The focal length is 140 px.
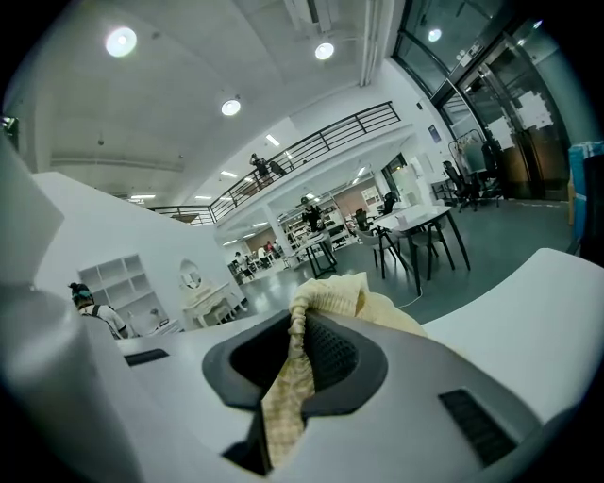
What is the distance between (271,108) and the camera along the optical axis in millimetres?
3733

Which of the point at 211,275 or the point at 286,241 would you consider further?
the point at 286,241

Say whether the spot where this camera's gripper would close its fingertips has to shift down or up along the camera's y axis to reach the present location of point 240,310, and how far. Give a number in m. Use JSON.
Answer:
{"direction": "down", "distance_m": 1.631}

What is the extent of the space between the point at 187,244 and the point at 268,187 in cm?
297.0

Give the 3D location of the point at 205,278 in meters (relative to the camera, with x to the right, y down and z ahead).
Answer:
(-2.011, 0.858, 2.698)

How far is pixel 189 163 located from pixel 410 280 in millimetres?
8013

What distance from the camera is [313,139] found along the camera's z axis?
4229 mm

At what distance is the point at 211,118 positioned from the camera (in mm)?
3467

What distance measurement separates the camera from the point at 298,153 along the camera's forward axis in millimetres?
4547

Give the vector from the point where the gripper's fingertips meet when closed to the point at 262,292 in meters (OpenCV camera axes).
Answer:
(-0.973, 1.416, 3.578)

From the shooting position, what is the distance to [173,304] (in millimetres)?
1823

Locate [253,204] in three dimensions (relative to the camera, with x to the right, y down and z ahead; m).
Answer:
(-1.604, -1.223, 4.838)

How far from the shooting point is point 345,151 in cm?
378.9

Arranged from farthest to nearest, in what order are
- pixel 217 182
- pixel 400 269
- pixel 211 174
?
1. pixel 217 182
2. pixel 211 174
3. pixel 400 269

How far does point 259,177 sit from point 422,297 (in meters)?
5.589

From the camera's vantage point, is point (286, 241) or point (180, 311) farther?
point (286, 241)

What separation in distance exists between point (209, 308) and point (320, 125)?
19.279ft

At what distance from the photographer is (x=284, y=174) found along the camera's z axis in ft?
15.926

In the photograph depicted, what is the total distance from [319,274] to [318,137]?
4.207m

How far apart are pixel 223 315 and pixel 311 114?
6.341 m

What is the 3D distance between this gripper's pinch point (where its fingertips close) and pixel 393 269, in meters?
2.366

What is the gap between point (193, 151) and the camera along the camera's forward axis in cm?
444.8

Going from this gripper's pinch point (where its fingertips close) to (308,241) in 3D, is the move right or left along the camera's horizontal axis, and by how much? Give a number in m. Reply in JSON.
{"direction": "right", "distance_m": 0.201}

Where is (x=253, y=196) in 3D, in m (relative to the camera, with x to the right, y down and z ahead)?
(-1.568, -1.456, 4.700)

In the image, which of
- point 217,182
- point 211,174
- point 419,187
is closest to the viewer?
point 419,187

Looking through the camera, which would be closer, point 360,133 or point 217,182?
point 360,133

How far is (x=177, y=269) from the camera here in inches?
86.97
